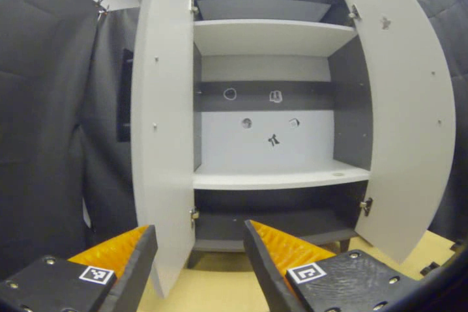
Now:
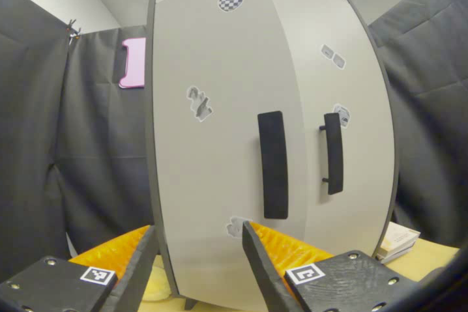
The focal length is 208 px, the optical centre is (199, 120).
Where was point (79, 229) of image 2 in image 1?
[97, 186]
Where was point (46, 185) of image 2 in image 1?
[70, 143]
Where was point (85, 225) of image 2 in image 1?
[103, 183]
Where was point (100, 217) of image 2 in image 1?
[117, 176]
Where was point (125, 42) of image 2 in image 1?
hidden
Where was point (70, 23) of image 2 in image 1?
[99, 1]
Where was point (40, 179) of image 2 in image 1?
[65, 137]
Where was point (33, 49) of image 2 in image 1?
[66, 22]
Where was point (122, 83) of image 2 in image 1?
hidden
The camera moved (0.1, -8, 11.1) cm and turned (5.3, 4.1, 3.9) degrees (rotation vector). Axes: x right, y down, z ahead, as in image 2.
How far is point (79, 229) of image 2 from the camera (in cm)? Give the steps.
In image 1: (97, 186)
Lens distortion: too large to triangulate
Depth by eye: about 76.4 cm
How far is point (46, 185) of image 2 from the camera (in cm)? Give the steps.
In image 1: (70, 143)
Lens distortion: too large to triangulate
Depth by eye: about 71.8 cm
